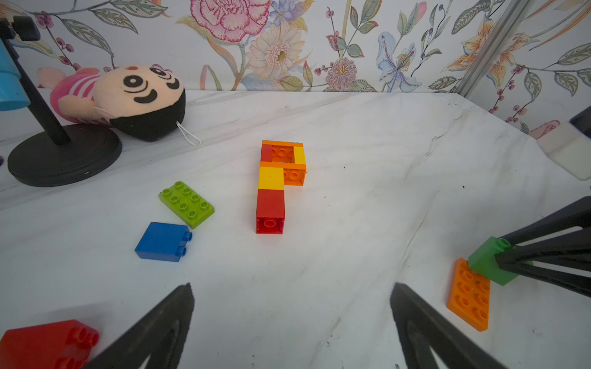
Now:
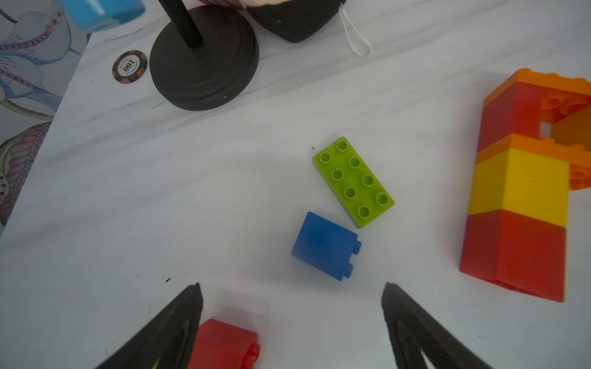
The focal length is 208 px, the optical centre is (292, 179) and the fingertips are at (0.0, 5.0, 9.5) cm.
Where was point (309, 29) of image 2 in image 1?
[159, 134]
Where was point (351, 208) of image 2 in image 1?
[183, 214]
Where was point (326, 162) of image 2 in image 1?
[166, 193]
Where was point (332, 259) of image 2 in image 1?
[168, 245]
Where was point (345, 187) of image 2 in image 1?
[179, 203]
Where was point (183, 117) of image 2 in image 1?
[39, 192]
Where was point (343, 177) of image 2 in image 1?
[178, 199]
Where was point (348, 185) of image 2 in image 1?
[181, 202]
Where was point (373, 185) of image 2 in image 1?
[198, 199]
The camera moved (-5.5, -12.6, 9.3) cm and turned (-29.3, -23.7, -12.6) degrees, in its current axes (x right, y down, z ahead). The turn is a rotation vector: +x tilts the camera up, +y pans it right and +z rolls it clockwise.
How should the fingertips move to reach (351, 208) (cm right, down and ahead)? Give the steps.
In image 1: (183, 214)
Lens distortion: small
With the camera's turn undone = (183, 214) rotated by (29.3, 23.7, 12.6) degrees = (282, 91)
Disparity in y = 91 - 208 = -117 px
Pixels from centre = 91 - 179 = -88 px
Depth = (focal length × move down - pixels from centre × move ahead) / disparity = (208 × (-12.6) - (-88) × 9.3) / (-117) = (-2620.8 - (-818.4)) / (-117) = -1802.4 / (-117) = 15.4 cm
Right of the camera ≈ 4.3 cm
Down from the camera ≈ 2.0 cm
Offset = (right, down, depth) - fingertips = (4.3, 2.0, 15.4) - (0.0, 5.0, 9.5) = (4.3, -3.0, 5.9) cm
Would the fingertips close on that exact spot? no
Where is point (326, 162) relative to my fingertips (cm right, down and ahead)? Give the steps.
In image 1: (166, 193)
Lens distortion: small
With the camera's turn undone = (166, 193) rotated by (29.3, 23.7, 12.6) degrees = (269, 66)
Disparity in y = 66 - 162 = -96 px
Pixels from centre = 66 - 179 = -113 px
Depth = (focal length × move down - pixels from centre × move ahead) / disparity = (208 × (-12.6) - (-113) × 9.3) / (-96) = (-2620.8 - (-1050.9)) / (-96) = -1569.9 / (-96) = 16.4 cm
Right of the camera = (x - centre x) × depth / focal length = (326 - 292) × 16.4 / 208 = 2.7 cm
Down from the camera = (y - centre y) × depth / focal length = (162 - 179) × 16.4 / 208 = -1.3 cm
Offset = (right, down, depth) - fingertips = (2.7, -1.3, 16.4) - (0.0, 5.0, 9.5) = (2.7, -6.3, 6.9) cm
Would the fingertips close on that exact spot? no
